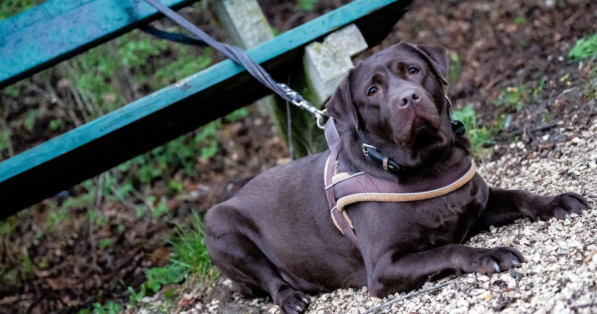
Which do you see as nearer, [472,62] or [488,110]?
[488,110]

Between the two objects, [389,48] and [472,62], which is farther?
[472,62]

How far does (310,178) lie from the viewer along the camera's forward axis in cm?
337

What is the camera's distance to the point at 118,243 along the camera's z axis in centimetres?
529

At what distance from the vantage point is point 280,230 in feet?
11.5

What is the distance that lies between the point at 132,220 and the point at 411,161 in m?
3.78

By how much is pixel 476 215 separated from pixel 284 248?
1.24 metres

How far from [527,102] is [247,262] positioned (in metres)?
2.78

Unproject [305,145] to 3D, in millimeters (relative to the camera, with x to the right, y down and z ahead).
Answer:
(65, -103, 4961)

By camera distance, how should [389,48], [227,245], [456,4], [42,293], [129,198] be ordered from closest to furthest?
[389,48]
[227,245]
[42,293]
[129,198]
[456,4]

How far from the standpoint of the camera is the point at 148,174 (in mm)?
6258

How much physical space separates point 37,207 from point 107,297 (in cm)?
228

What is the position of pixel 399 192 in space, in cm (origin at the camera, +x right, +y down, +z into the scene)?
(53, 19, 278)

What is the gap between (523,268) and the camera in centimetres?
242

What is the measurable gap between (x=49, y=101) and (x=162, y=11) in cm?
372

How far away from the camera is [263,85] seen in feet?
14.5

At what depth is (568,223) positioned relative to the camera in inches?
105

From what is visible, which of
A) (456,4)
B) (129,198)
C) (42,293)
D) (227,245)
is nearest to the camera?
(227,245)

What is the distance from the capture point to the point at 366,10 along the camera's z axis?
4059mm

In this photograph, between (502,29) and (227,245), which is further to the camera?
(502,29)

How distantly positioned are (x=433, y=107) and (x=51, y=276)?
13.0 ft

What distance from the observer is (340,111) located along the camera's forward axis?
2.95 m

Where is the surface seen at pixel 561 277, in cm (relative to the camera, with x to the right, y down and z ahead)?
(109, 50, 221)
